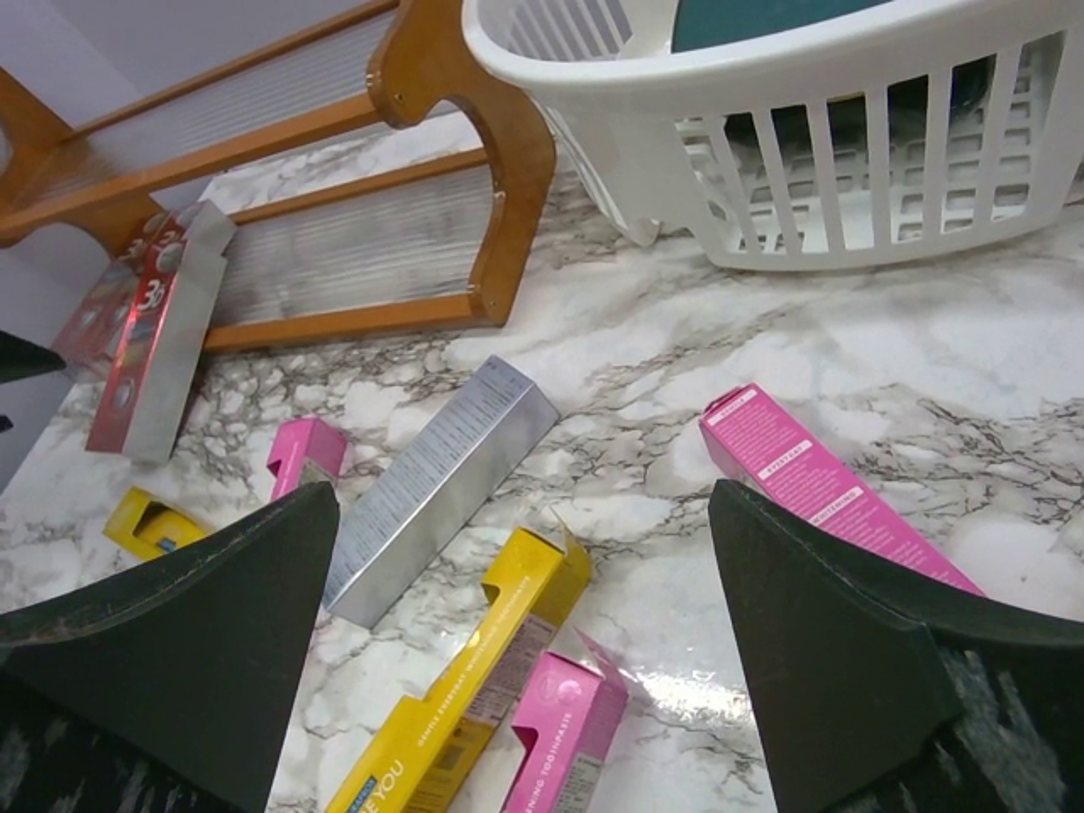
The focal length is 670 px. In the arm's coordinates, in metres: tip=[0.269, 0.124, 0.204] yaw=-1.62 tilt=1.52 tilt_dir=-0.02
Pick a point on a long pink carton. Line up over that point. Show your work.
Long pink carton: pixel (566, 720)
Where the gripper would land: (718, 693)
Gap right in the picture ≈ -0.055 m
Gap up in the picture ≈ -0.013 m
Picture right, in the arm's axes = (cos(yaw), sin(yaw)) = (cos(-1.62), sin(-1.62)) = (-0.049, -0.999)
Picture up, in the arm's axes = (-sin(yaw), cos(yaw)) = (0.999, -0.049)
Move = gap right × picture right + gap up × picture up = -0.055 × (-0.049, -0.999) + (-0.013) × (0.999, -0.049) = (-0.010, 0.056) m
Target = tip + move = (0.269, 0.124) + (-0.010, 0.056) = (0.259, 0.180) m
Length of the move = √((-0.010)² + 0.056²) = 0.057 m
Lined up already (within 0.02 m)? 0.057 ≥ 0.02, so no
